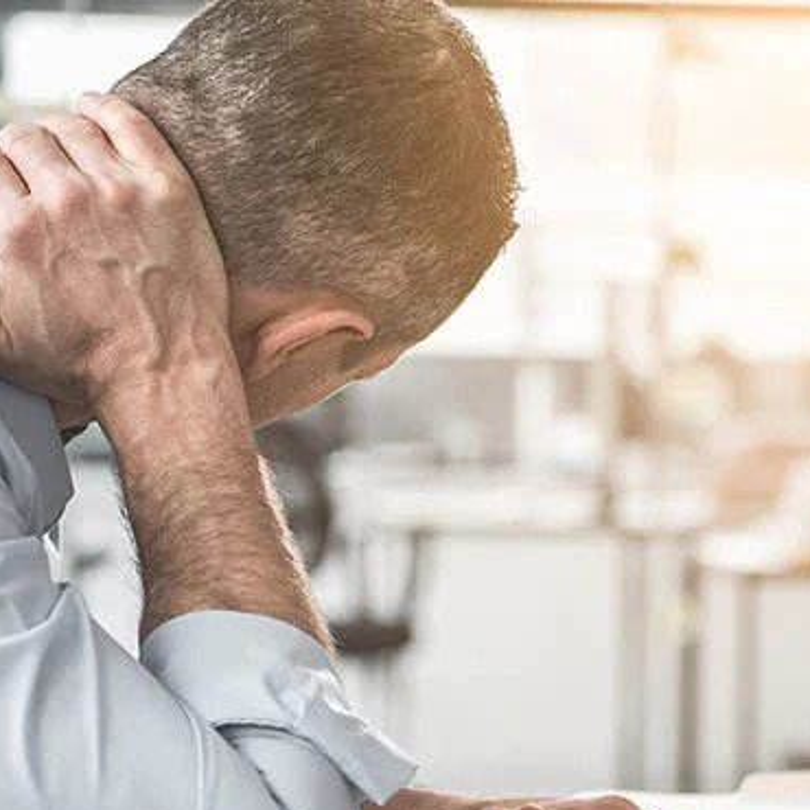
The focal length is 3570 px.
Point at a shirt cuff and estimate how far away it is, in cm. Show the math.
Location: (272, 690)
Opposite edges: (163, 625), (414, 771)
Span in pixels = √((414 - 163)² + (771 - 625)²) = 290 px
Physical span ≈ 13.4 cm
Distance = focal length · physical span / span in pixels = 3570 · 13.4 / 290 = 165.0 cm
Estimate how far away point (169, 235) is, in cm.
171.3
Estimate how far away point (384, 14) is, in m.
1.740
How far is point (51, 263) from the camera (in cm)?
169.5
